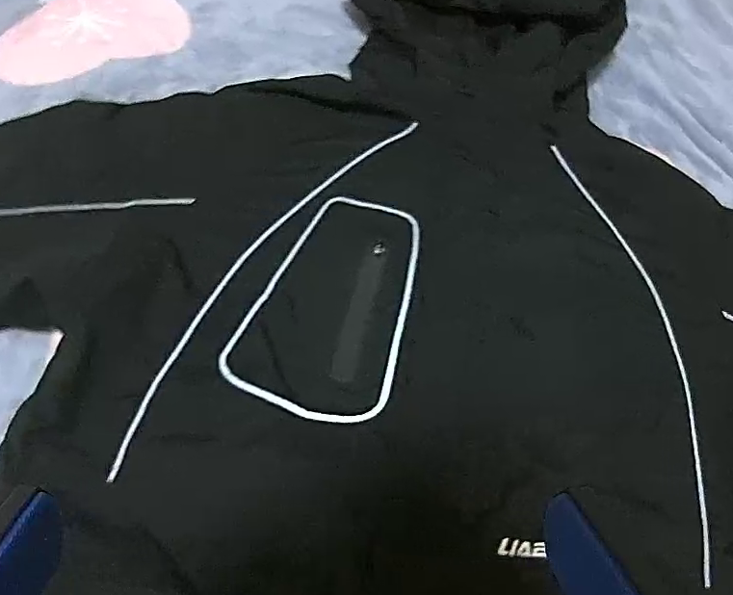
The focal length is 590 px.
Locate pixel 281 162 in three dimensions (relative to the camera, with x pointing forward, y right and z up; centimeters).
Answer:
(46.1, -6.7, 10.8)

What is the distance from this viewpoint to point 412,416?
360 mm

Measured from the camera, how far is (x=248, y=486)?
1.079ft

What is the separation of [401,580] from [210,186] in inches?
12.42

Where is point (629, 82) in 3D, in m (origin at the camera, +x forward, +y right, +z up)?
(0.567, 0.288, 0.233)

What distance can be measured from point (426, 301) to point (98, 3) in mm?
545

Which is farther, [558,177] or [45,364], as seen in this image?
[558,177]

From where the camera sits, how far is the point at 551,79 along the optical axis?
0.519m

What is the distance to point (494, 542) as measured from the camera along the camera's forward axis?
321 mm

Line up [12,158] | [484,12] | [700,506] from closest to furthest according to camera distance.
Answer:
[700,506], [12,158], [484,12]

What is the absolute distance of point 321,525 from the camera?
0.320 metres

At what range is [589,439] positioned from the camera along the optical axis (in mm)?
359

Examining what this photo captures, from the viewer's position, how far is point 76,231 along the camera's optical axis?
41.3cm

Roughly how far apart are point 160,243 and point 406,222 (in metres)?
0.182

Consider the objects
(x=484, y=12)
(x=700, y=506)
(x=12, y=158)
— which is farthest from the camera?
(x=484, y=12)

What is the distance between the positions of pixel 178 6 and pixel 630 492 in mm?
646

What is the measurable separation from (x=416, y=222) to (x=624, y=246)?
17.1 cm

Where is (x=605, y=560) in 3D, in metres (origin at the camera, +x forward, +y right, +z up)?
(0.085, 0.040, -0.043)

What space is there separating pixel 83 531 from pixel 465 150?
404 millimetres

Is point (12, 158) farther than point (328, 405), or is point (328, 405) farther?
point (12, 158)

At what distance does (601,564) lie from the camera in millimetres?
86

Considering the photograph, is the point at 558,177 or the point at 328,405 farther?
the point at 558,177

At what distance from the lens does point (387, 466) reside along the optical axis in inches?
13.46
